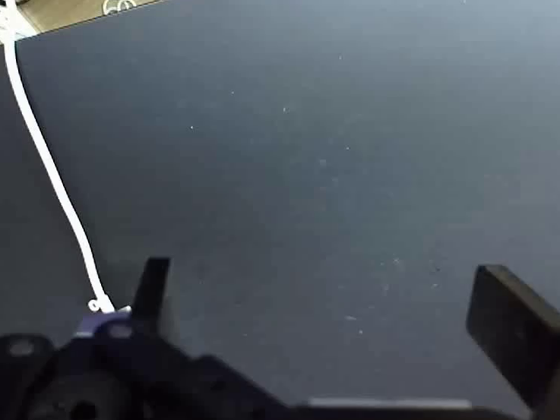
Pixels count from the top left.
(1) which one closer to camera, point (0, 219) or point (72, 347)?
Solution: point (72, 347)
(2) which one closer to camera, point (64, 3) or point (20, 273)?
Solution: point (20, 273)
(3) which one closer to camera, point (450, 309) or point (0, 235)?
Solution: point (0, 235)
(4) Please tell me the depth of point (219, 53) as seen from the camera. (in m) Number only.
Solution: 0.562
